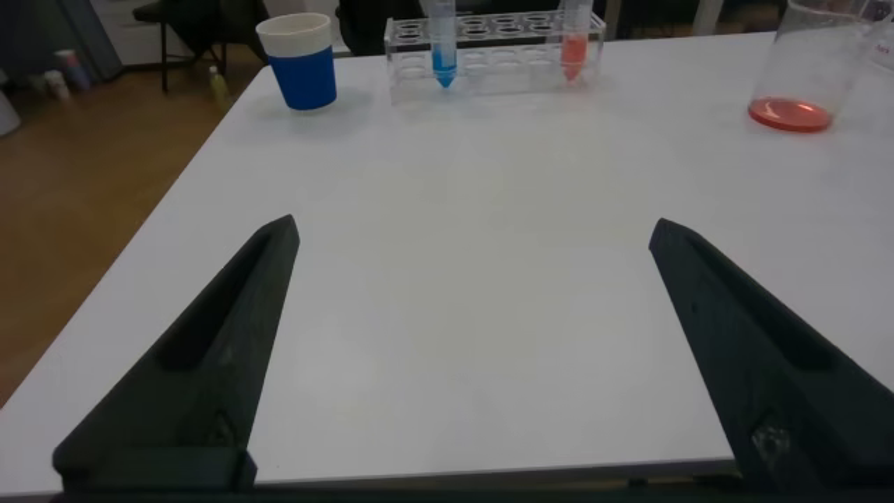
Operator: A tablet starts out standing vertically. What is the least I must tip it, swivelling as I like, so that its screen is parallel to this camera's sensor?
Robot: About 43°.
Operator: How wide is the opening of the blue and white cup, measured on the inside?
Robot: About 6.8 centimetres.
